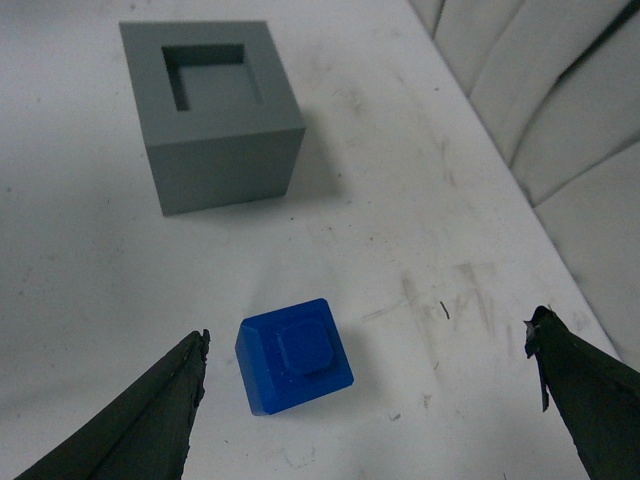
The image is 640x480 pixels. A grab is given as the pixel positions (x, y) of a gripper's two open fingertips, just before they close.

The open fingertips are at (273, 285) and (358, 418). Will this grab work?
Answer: Yes

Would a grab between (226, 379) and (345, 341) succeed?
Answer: Yes

